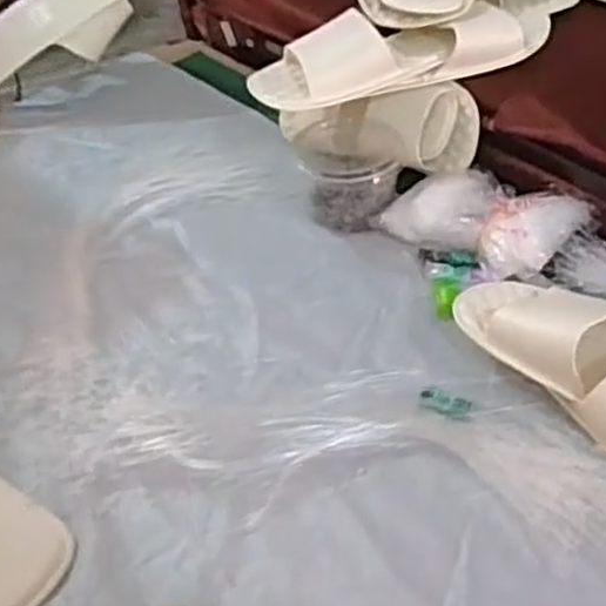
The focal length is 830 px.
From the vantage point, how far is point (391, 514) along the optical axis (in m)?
0.61

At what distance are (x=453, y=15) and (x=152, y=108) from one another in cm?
40.3

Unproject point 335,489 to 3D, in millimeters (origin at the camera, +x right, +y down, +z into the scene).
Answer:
(27, 144, 635)

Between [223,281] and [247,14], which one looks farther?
[247,14]

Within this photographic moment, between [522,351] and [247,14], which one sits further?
[247,14]

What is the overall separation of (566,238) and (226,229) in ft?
1.15

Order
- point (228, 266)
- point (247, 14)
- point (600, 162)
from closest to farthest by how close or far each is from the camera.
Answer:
1. point (600, 162)
2. point (228, 266)
3. point (247, 14)

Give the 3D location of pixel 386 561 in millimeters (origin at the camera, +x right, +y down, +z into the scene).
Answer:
(62, 185, 585)

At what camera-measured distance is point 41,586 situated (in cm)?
60.3

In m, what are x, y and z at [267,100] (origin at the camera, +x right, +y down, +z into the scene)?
(-0.032, -0.200, 0.829)

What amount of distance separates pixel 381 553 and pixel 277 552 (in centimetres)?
7.6

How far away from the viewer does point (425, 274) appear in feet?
2.58

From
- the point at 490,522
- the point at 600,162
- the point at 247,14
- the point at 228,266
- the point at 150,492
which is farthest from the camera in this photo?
the point at 247,14

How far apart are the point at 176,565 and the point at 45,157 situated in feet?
1.93

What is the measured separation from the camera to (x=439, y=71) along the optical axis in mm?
858

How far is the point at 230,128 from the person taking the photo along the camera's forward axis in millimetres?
1004

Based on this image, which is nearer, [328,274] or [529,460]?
[529,460]

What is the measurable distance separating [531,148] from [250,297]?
0.32 meters

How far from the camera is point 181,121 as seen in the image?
1.03 m

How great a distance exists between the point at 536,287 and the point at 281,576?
1.109 feet

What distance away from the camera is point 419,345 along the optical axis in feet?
2.38

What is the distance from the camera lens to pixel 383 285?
2.556 ft

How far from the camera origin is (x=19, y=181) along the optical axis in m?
1.00
